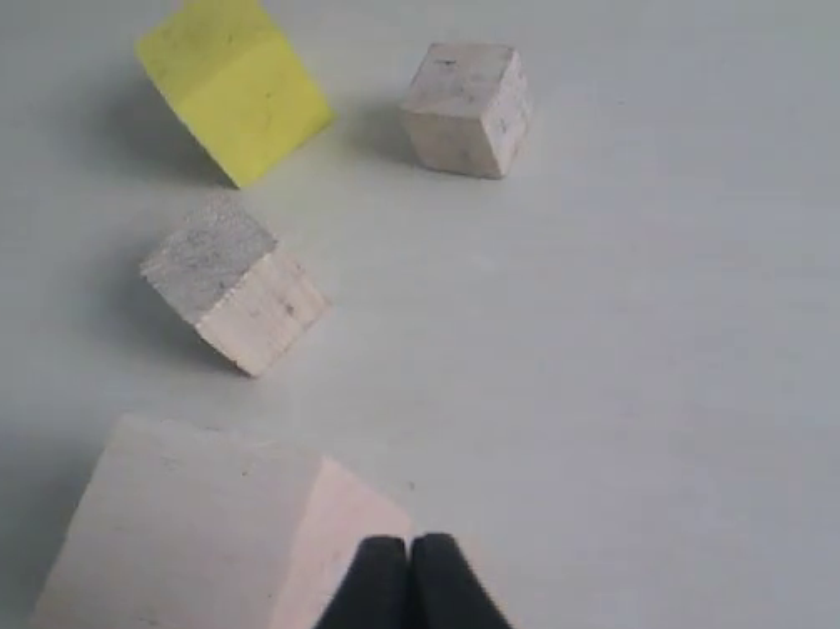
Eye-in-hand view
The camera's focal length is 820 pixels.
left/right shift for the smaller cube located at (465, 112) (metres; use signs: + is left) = -0.028
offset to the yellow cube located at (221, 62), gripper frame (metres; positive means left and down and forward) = [0.077, -0.073, 0.292]
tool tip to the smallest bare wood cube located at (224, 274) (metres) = 0.216
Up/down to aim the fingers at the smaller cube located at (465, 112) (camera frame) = up
